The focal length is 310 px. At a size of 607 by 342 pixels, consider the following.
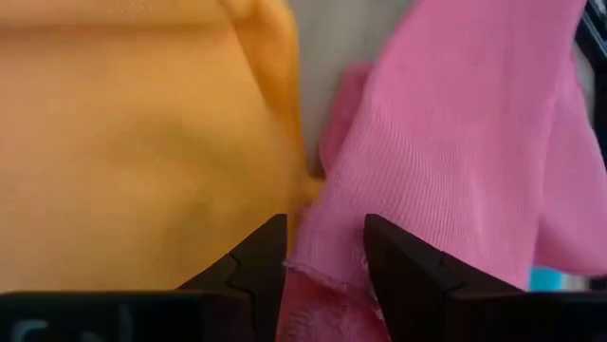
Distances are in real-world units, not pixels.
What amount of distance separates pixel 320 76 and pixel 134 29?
107 millimetres

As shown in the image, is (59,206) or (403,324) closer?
(403,324)

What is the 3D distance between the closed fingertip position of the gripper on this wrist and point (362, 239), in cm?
1.4

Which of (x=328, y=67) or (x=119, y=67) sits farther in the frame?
(x=328, y=67)

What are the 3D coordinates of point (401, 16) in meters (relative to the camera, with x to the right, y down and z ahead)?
(0.081, -0.127, 0.248)

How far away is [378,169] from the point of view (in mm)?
125

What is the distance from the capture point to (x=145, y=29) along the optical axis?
0.126m

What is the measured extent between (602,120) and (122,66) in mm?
604

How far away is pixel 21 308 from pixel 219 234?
0.105 metres

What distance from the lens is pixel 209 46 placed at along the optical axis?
0.140m

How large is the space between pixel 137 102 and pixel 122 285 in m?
0.072

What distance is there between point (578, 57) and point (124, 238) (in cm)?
63.3

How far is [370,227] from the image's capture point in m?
0.098

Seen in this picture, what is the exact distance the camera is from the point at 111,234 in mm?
116

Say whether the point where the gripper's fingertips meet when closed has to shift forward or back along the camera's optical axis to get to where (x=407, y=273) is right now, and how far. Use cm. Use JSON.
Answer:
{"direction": "back", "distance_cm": 3.5}

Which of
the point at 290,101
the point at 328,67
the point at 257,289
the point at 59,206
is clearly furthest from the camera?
the point at 328,67

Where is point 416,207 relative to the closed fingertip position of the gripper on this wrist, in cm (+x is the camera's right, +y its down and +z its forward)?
(3.5, -0.5, 1.4)

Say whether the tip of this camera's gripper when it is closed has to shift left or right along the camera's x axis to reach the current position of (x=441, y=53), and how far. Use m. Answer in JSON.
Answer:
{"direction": "right", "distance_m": 0.063}

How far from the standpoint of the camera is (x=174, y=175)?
129mm

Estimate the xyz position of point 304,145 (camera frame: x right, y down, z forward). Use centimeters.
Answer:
(0.2, -1.6, 17.5)

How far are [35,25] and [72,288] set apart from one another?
9.4 cm

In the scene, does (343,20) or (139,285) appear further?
(343,20)

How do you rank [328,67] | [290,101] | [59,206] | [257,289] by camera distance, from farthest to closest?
[328,67]
[290,101]
[59,206]
[257,289]

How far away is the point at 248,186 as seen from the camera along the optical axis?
0.476ft

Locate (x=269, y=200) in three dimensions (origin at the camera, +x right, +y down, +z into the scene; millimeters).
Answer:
(-16, 13, 150)

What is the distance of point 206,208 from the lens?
13.6 centimetres

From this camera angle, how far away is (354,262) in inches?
4.37
